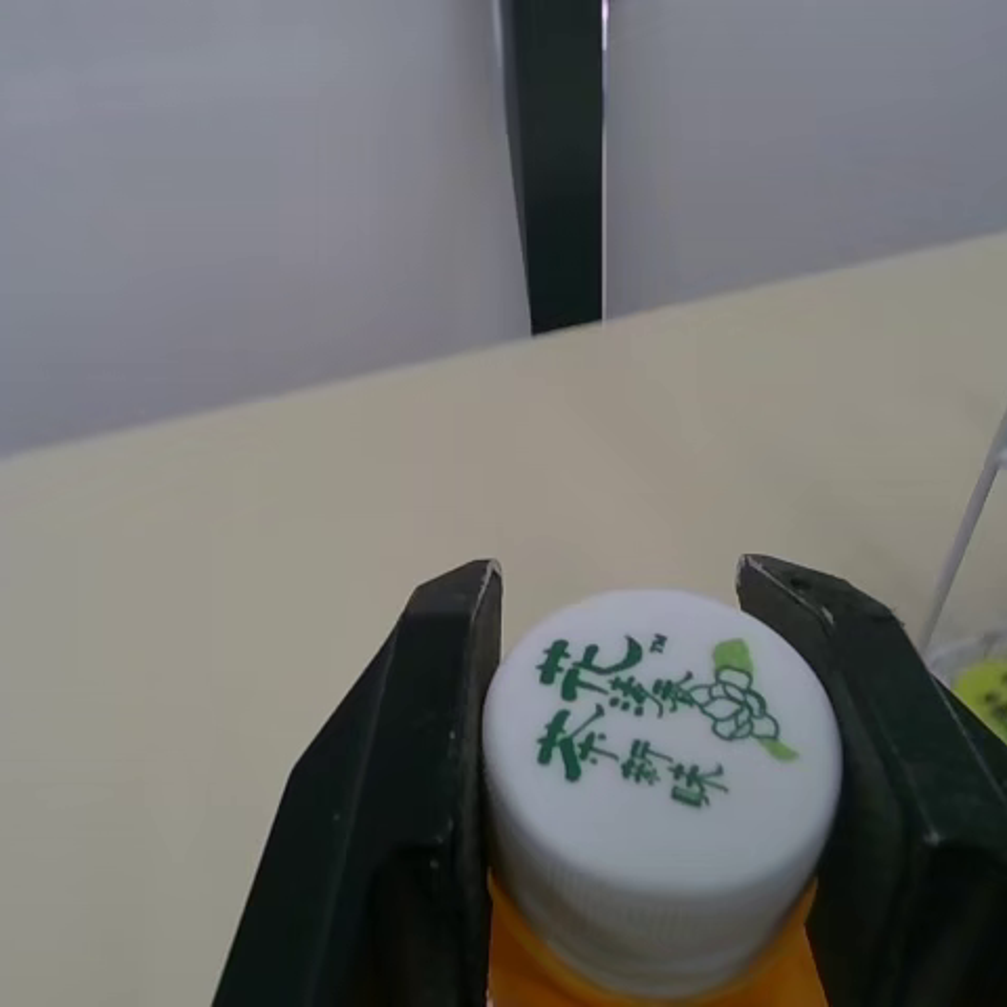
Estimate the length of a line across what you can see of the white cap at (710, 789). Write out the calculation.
Physical size: about 2.8 cm
Endpoints: (491, 808), (838, 778)
Size in pixels = sqrt((838 - 491)^2 + (808 - 778)^2) = 348 px
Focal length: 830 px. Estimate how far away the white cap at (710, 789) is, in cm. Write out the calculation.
Distance = focal length * physical size / size in pixels = 830 * 2.8 / 348 = 6.7 cm
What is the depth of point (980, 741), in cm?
6.4
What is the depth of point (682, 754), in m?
0.07
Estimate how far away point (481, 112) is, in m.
0.62
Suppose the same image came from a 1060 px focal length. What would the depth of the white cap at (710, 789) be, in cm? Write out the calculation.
Distance = focal length * physical size / size in pixels = 1060 * 2.8 / 348 = 8.5 cm
